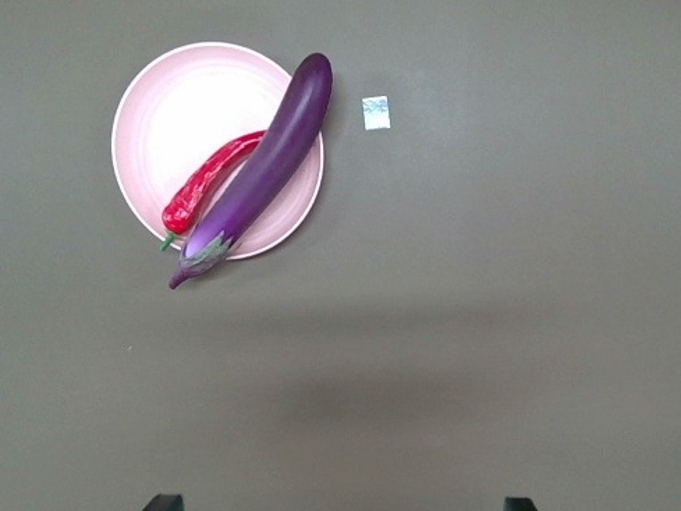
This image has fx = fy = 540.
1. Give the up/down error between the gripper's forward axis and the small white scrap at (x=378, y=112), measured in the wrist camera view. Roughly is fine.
217 millimetres up.
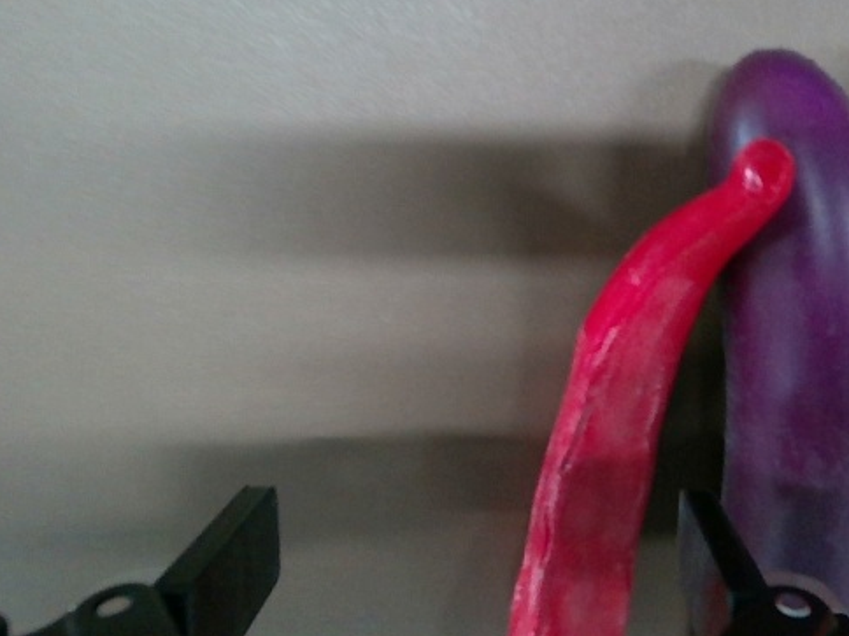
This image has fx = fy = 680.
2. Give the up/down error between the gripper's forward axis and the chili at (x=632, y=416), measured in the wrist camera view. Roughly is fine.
25 millimetres up.
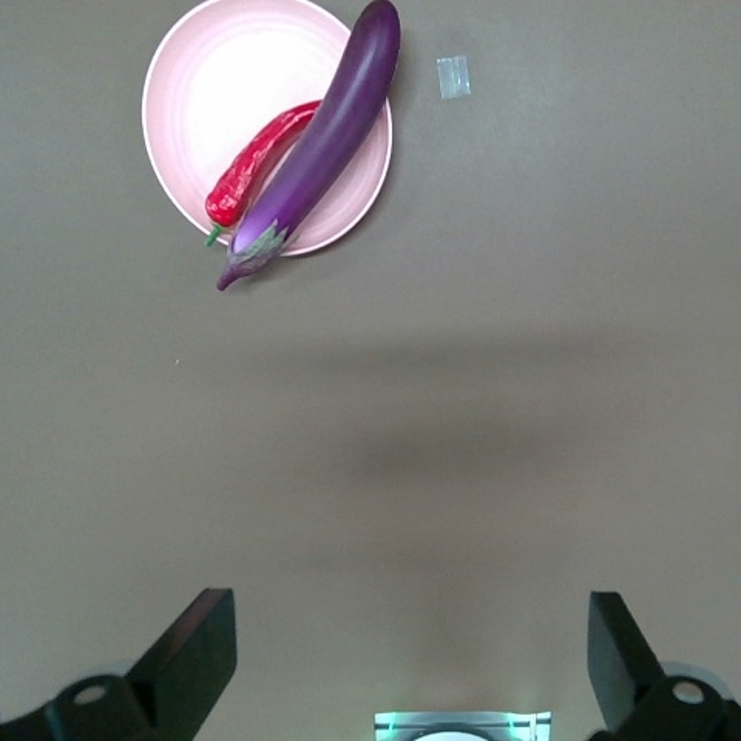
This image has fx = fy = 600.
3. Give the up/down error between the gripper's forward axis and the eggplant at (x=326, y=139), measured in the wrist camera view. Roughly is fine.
214 millimetres up.
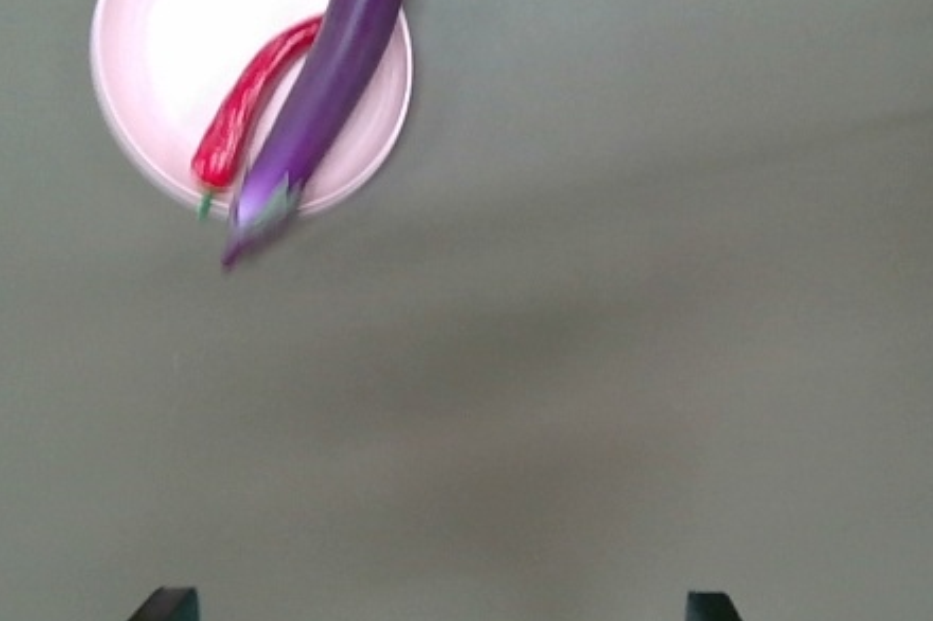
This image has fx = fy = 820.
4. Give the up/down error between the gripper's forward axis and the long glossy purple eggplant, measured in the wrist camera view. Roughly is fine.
178 millimetres up.
